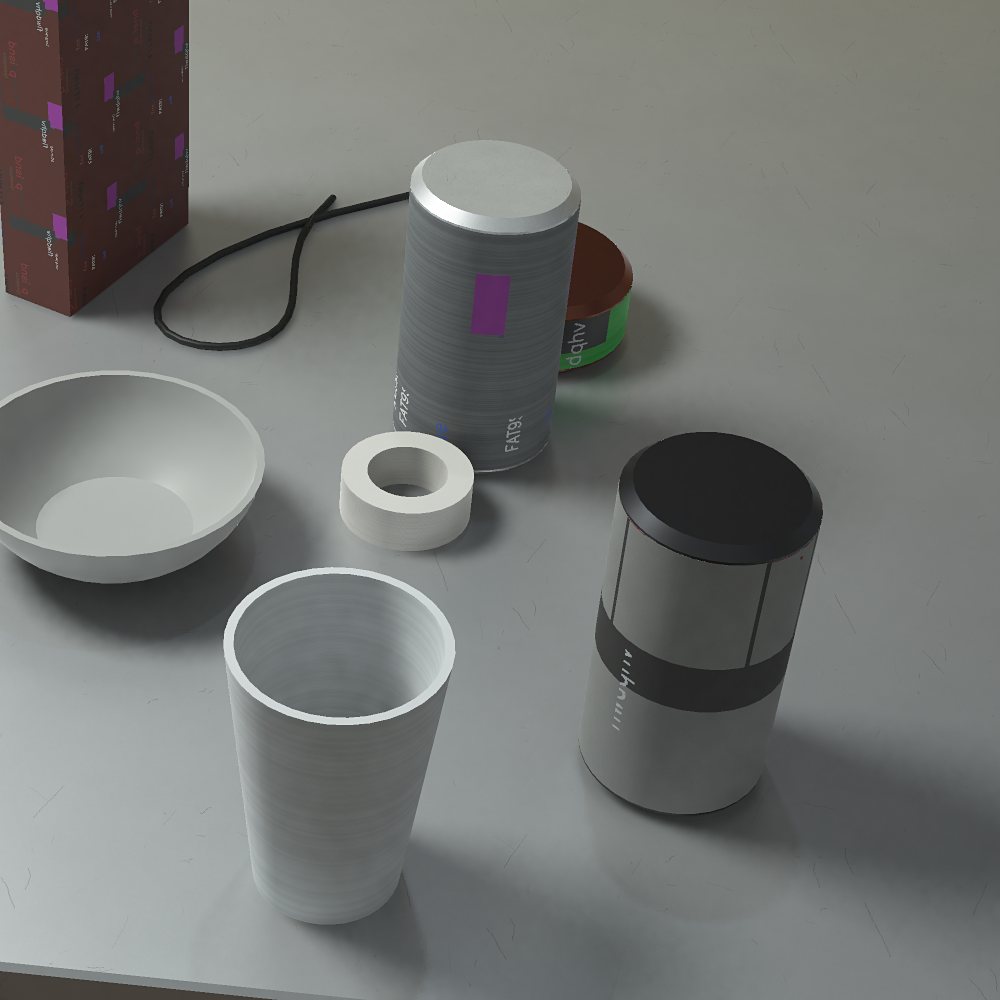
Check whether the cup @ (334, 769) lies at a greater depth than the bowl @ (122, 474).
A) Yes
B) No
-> B) No
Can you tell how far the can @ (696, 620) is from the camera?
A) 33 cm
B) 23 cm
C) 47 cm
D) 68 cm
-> D) 68 cm
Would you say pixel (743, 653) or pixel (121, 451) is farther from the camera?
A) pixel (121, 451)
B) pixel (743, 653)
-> A) pixel (121, 451)
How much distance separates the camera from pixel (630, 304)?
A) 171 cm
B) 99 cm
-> B) 99 cm
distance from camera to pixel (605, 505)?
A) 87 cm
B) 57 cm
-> A) 87 cm
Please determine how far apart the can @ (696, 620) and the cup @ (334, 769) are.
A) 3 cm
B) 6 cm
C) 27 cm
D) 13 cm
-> D) 13 cm
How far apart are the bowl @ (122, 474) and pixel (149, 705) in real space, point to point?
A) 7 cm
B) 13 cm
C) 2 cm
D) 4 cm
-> B) 13 cm
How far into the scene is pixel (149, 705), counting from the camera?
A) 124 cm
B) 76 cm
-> B) 76 cm
